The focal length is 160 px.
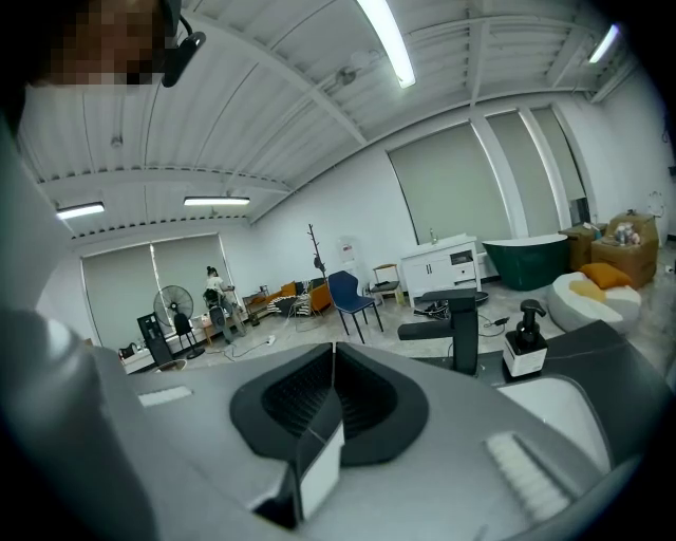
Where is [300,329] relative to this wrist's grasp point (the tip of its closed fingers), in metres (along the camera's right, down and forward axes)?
(-0.548, 1.038, 2.480)

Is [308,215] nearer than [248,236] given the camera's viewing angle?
Yes

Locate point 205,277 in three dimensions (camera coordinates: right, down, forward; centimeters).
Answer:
(-314.3, 30.7, 333.7)

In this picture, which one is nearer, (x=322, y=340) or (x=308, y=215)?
(x=322, y=340)

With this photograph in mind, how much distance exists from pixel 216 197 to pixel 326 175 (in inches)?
81.83

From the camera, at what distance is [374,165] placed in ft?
8.19

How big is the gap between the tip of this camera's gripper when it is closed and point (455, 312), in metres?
0.25

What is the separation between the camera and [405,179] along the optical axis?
235.1cm

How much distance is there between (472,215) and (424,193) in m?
0.83

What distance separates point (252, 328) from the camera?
3.23 metres

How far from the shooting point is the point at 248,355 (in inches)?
79.83

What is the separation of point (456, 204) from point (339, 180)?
6.846 ft

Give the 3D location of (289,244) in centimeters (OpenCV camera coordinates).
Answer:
(-105.3, -49.5, 381.0)

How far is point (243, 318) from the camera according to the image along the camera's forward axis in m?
3.70

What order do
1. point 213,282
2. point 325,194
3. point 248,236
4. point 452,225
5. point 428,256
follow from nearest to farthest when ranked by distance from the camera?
point 428,256, point 452,225, point 213,282, point 325,194, point 248,236

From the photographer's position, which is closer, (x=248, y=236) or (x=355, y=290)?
(x=355, y=290)

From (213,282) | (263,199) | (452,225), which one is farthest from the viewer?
(263,199)

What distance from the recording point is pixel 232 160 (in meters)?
1.91

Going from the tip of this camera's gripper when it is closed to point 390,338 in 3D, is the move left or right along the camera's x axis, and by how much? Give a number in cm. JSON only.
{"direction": "right", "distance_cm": 62.2}

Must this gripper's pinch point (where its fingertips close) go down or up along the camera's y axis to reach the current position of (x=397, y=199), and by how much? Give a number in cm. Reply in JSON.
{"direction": "up", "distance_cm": 114.2}

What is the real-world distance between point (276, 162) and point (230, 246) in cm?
266.0

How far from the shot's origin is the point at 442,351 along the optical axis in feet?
3.63

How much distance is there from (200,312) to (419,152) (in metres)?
5.54

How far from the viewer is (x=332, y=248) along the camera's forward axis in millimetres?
3232

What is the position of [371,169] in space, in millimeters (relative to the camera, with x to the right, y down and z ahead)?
(669, -1677, 2541)

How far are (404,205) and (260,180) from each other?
262.3 cm

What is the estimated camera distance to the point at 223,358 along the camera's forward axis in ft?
6.67
